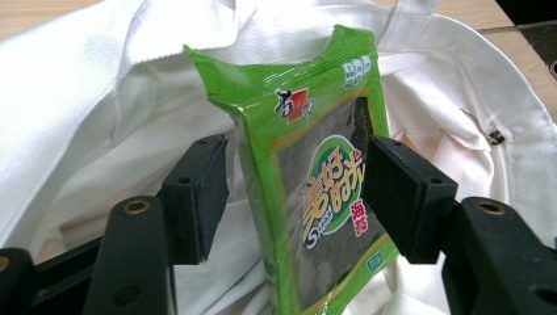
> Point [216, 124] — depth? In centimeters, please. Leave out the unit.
15.5
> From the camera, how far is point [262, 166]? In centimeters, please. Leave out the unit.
9.8
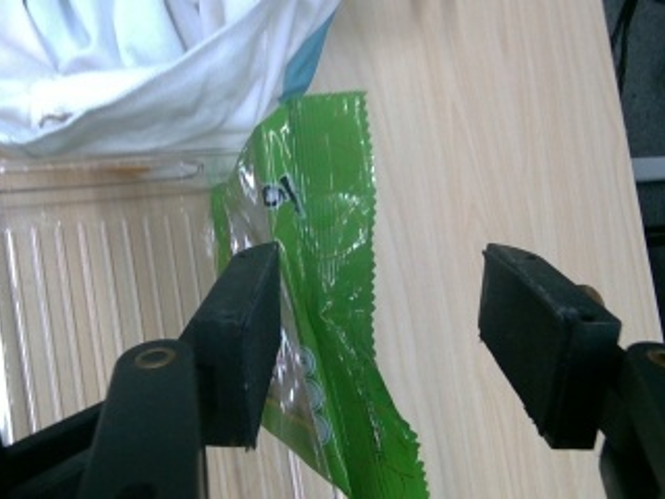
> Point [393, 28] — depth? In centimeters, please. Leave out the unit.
30.1
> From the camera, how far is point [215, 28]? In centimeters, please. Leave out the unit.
23.1
